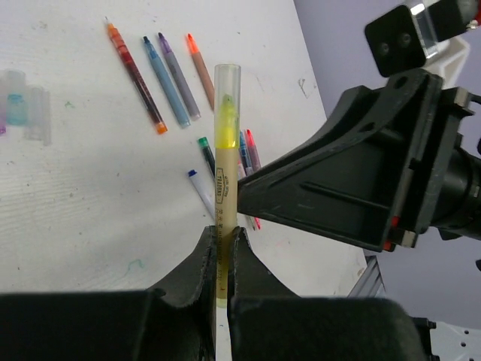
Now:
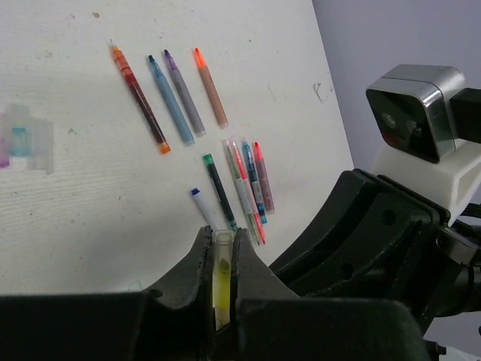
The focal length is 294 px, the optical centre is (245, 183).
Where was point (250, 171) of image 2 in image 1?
[243, 157]
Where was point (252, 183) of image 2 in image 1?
[246, 168]
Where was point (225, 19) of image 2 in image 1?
[215, 10]
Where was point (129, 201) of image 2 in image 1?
[128, 179]
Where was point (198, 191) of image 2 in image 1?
[194, 173]
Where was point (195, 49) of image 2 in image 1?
[188, 35]
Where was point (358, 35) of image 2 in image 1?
[339, 35]
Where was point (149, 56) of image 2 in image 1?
[144, 37]
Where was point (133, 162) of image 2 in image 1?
[130, 139]
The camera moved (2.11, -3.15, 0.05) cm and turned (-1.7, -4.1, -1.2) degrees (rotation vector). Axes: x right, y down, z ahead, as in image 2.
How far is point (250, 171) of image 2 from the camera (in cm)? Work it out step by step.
Same point in image 1: (243, 157)
Lens distortion: small
Corrected for the turn = (243, 157) rotated by (1.7, 4.1, 1.2) degrees = (265, 148)
Parallax in y = 148 - 171 = -23 px
Pixels from centre = 148 - 183 = -35 px
Depth = (focal length · move down - pixels from centre · move ahead) / parallax = (294 · (-3.15) - (-35) · 0.05) / (-23) = (-926.1 - (-1.75)) / (-23) = -924.35 / (-23) = 40.2 cm
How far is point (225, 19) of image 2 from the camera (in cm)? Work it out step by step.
Same point in image 1: (215, 10)
Lens distortion: small
Corrected for the turn = (215, 10) rotated by (1.7, 4.1, 1.2) degrees = (240, -2)
Parallax in y = -2 - 19 = -21 px
Pixels from centre = -2 - 183 = -185 px
Depth = (focal length · move down - pixels from centre · move ahead) / parallax = (294 · (-3.15) - (-185) · 0.05) / (-21) = (-926.1 - (-9.25)) / (-21) = -916.85 / (-21) = 43.7 cm
